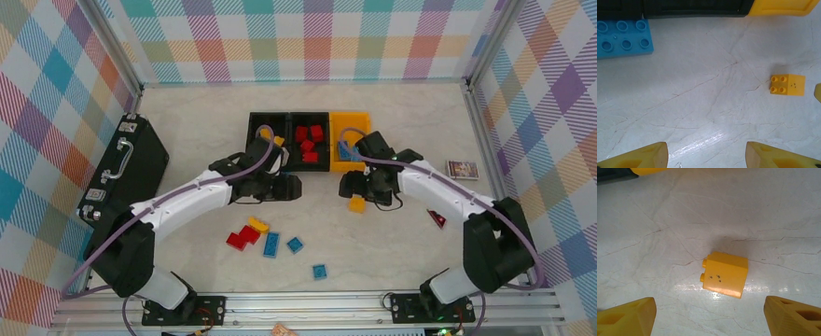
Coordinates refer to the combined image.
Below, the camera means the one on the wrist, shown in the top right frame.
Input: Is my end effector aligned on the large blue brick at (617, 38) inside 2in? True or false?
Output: false
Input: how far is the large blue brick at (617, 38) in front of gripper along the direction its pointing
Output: Still 77mm.
